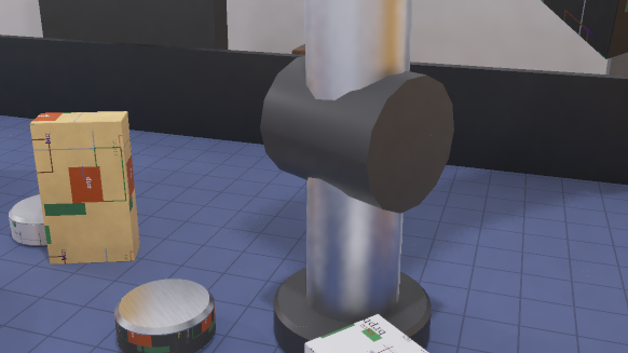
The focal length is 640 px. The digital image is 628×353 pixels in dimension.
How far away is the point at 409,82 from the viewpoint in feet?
1.497

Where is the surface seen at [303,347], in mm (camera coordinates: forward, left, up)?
(528, 8, -138)

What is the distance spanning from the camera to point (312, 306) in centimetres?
55.6

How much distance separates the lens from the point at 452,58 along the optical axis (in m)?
2.723

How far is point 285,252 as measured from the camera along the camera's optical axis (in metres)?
0.725

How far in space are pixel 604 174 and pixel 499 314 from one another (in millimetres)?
412

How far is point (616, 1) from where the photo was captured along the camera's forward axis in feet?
2.205

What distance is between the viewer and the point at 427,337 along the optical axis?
55.9 centimetres

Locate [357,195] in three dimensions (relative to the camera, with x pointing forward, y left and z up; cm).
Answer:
(48.3, -3.3, -1.4)

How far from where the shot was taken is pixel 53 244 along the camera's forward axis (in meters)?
0.688

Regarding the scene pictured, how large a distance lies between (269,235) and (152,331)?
0.827ft

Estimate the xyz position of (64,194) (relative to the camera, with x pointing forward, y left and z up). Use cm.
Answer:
(66.9, 25.9, -1.9)

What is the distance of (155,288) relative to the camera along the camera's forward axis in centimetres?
58.5

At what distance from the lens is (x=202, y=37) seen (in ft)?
5.025
